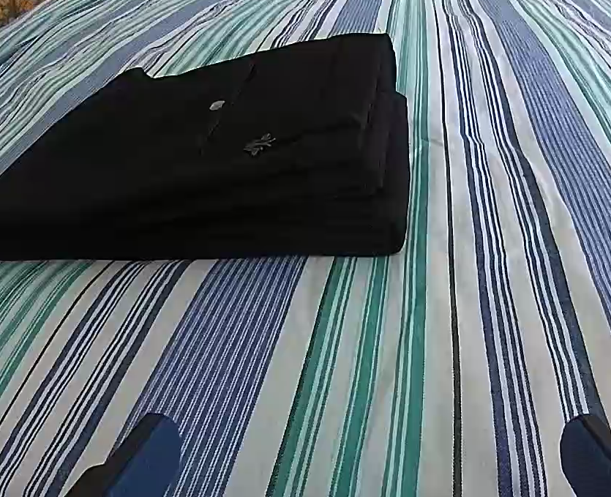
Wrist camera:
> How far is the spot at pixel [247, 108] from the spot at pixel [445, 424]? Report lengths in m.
0.221 metres
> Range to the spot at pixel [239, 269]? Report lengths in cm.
23.8 centimetres
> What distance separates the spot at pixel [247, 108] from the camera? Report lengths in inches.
11.0 inches
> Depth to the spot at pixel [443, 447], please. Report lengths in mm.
136 millimetres
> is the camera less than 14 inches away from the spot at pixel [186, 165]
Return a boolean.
true
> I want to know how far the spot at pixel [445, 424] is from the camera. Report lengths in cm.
14.4 centimetres
